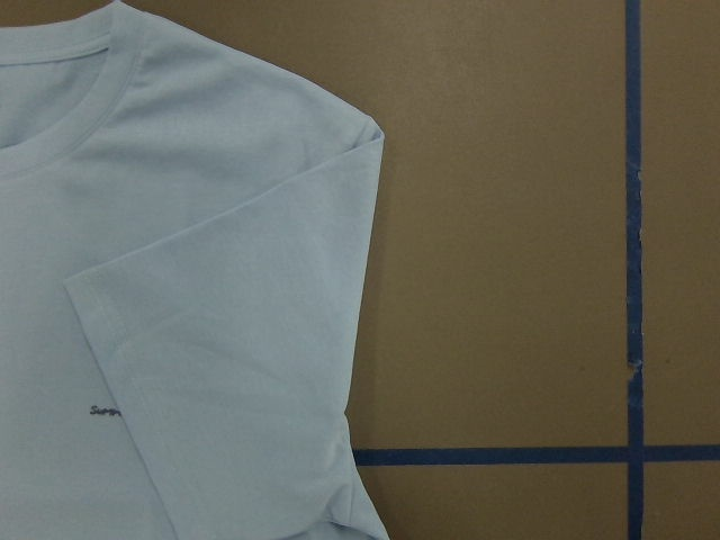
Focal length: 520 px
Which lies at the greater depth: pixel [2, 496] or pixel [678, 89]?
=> Pixel [678, 89]
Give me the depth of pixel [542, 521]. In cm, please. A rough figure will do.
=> 31cm
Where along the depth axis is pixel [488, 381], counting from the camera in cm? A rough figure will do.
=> 31cm
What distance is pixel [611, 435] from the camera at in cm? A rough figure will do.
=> 32cm
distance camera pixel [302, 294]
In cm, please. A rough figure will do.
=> 31cm
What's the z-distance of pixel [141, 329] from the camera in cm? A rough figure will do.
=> 30cm
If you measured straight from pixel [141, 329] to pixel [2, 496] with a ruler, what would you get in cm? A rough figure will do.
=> 12cm
